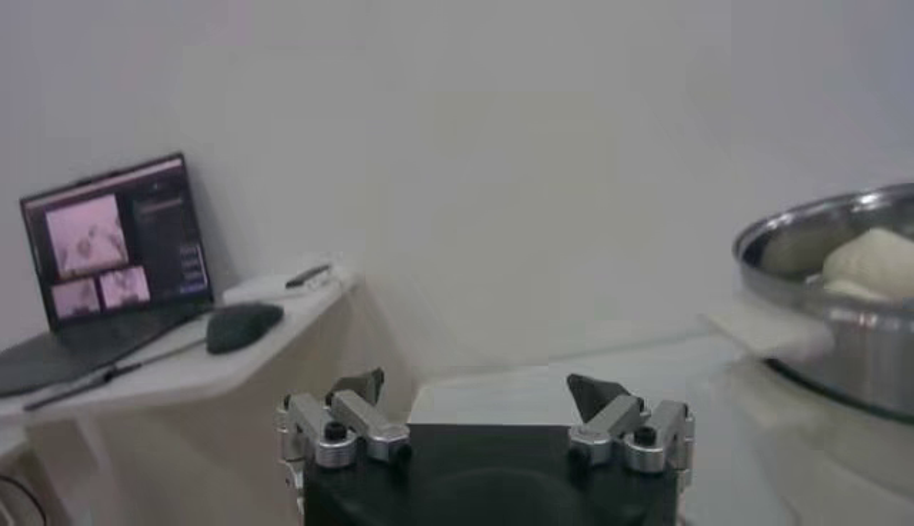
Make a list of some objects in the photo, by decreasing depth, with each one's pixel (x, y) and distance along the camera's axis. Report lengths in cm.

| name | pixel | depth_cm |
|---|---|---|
| black laptop | [119, 260] | 79.2 |
| dark green computer mouse | [237, 326] | 52.0 |
| metal steamer pot | [780, 257] | 42.7 |

